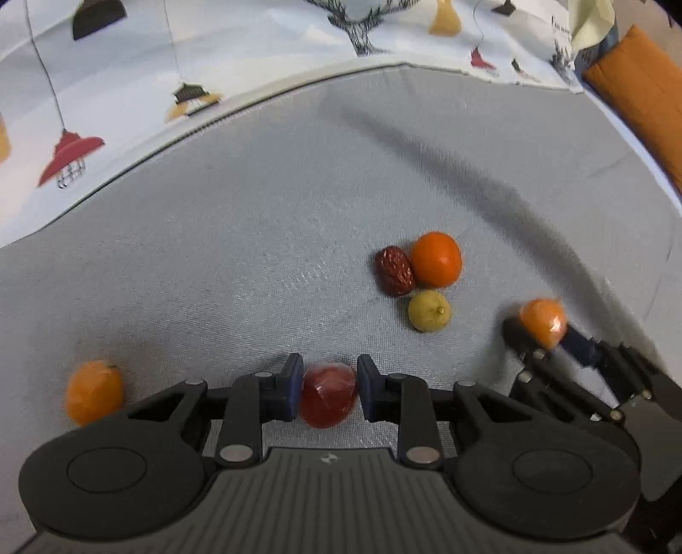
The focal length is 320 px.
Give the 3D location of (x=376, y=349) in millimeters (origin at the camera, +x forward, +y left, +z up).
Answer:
(175, -25, -37)

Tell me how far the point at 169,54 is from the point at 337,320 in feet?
1.009

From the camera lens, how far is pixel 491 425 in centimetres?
6.7

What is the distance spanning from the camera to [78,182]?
19.8 centimetres

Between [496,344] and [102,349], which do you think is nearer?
[102,349]

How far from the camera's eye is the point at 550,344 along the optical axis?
16.6 cm

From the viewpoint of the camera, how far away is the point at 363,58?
0.276m

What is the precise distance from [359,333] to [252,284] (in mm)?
68

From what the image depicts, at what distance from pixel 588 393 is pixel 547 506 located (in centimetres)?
12.2

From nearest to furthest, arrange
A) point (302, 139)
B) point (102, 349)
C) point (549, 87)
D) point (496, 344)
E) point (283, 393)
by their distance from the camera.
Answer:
point (283, 393), point (102, 349), point (496, 344), point (302, 139), point (549, 87)

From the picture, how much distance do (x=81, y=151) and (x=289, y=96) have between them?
8.19 inches

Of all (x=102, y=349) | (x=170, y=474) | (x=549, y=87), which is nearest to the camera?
(x=170, y=474)

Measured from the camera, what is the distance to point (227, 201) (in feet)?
0.670

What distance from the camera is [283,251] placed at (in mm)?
194

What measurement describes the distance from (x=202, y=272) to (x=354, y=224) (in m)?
0.103

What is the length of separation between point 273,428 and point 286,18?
1.274 feet

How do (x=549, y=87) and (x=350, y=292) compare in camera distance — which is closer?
(x=350, y=292)

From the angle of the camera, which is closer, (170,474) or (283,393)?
(170,474)

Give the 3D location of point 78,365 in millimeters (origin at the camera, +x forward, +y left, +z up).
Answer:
(143, 155, -49)

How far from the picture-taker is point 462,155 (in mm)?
246

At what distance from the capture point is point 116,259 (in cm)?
17.6

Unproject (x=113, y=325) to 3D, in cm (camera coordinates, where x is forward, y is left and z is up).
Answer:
(15.8, 13.2, -2.5)

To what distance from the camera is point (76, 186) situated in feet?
0.643
